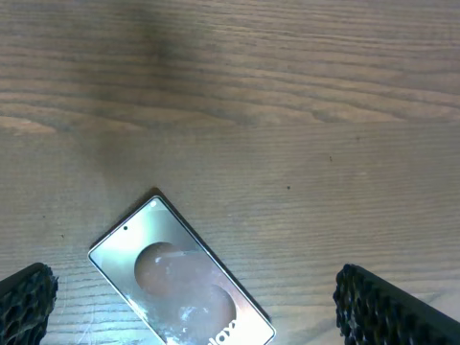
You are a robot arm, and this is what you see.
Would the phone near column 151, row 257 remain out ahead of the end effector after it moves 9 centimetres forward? yes
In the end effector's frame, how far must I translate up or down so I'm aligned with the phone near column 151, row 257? 10.5 centimetres down
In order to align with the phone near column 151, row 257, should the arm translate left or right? left
